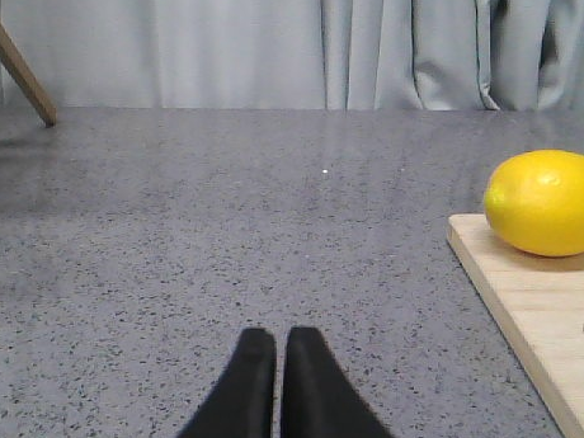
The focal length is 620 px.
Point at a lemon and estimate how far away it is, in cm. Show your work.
Location: (555, 203)
Endpoints: (555, 150), (555, 255)
Apparent span = 255 - 150 = 105 px
Actual span ≈ 6.2 cm
Depth = focal length * actual span / apparent span = 620 * 6.2 / 105 = 36.6 cm
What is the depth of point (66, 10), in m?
0.69
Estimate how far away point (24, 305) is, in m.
0.37
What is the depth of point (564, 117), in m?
0.73
